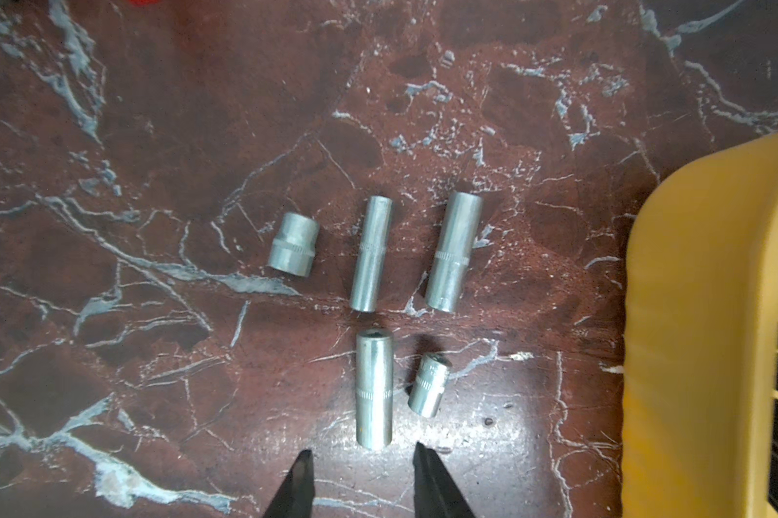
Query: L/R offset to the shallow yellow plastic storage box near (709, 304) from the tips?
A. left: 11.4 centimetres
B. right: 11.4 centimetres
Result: B. right: 11.4 centimetres
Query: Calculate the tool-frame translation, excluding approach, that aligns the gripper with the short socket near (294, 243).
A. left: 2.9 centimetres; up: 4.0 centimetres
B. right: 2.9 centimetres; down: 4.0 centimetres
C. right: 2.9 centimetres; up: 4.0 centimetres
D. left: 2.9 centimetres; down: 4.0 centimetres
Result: A. left: 2.9 centimetres; up: 4.0 centimetres
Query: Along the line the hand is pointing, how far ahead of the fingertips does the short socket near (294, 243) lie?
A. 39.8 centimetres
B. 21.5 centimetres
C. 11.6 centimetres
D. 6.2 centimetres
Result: D. 6.2 centimetres
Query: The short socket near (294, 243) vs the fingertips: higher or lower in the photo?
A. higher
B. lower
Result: A. higher
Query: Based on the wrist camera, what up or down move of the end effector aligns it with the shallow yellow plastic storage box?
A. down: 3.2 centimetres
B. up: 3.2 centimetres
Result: B. up: 3.2 centimetres
